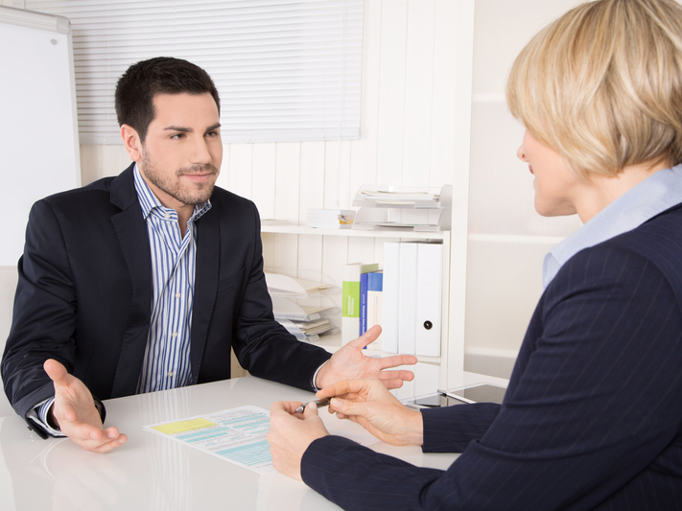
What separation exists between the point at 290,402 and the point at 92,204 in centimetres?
84

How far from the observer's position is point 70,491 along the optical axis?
828mm

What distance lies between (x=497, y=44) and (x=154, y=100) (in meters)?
1.17

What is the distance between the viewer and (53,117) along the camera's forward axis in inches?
106

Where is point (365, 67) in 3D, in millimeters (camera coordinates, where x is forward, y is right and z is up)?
(2505, 107, 806)

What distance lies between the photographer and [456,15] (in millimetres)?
2386

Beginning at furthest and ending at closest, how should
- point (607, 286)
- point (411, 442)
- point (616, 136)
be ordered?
point (411, 442)
point (616, 136)
point (607, 286)

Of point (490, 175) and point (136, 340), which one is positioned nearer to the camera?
point (136, 340)

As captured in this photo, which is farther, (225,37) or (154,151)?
(225,37)

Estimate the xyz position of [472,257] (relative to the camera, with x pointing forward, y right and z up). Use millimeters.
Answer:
(2090, 471, -7)

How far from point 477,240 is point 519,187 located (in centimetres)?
23

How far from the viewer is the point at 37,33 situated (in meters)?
2.68

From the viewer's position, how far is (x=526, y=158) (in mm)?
849

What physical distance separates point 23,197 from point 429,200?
1.83 metres

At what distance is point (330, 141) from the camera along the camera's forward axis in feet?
8.48

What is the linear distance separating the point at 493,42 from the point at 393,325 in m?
1.06

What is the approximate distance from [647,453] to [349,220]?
1793 mm

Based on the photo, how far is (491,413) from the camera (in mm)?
1054

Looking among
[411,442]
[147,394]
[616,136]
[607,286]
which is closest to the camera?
[607,286]

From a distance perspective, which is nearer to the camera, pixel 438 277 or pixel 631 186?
pixel 631 186

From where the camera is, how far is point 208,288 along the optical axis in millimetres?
1618

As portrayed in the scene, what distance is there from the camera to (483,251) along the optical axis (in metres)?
2.09

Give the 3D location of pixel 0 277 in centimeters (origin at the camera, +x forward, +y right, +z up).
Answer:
(144, -83, -5)
